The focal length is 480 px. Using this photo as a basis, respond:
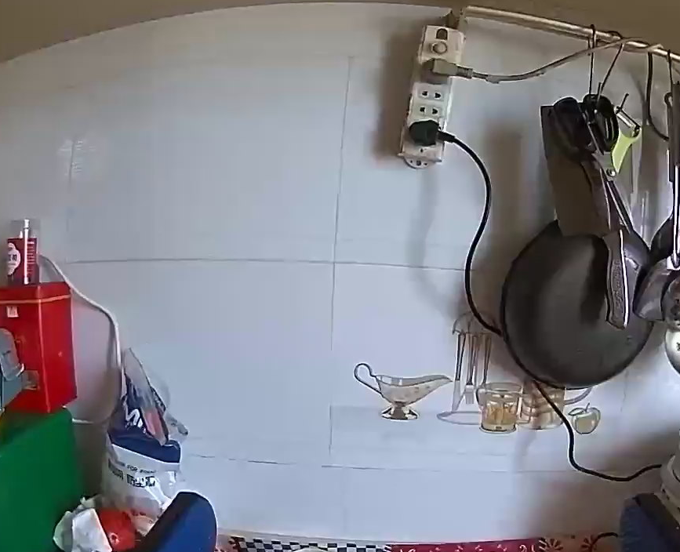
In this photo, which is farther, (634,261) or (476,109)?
(476,109)

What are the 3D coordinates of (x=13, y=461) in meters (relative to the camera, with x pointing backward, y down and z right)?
(-0.498, 0.214, -0.446)

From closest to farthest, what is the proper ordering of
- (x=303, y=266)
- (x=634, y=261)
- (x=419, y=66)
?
(x=634, y=261)
(x=419, y=66)
(x=303, y=266)

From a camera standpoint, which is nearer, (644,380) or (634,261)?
(634,261)

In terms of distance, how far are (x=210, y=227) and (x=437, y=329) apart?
346mm

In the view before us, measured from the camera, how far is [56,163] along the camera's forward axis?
2.232 feet

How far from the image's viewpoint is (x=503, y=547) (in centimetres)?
63.7

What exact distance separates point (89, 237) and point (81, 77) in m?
0.271

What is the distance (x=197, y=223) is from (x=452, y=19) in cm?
44.4

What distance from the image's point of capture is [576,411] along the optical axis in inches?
24.79

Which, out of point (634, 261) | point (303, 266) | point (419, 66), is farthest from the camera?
point (303, 266)

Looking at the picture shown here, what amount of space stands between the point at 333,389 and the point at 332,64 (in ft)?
1.498

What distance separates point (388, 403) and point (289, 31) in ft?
1.824

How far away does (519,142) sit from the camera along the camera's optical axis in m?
0.617

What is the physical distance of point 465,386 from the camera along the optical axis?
0.643m

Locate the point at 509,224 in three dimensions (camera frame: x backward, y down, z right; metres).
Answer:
(-0.625, -0.075, 0.226)

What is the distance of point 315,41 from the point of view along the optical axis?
635 mm

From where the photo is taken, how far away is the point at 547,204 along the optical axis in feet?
2.026

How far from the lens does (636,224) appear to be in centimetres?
60.4

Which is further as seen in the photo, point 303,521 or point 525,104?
point 303,521

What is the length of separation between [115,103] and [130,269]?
26.2 cm

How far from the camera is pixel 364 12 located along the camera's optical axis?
2.053ft

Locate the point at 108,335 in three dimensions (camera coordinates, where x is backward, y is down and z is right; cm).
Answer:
(-68.5, 7.8, -36.2)
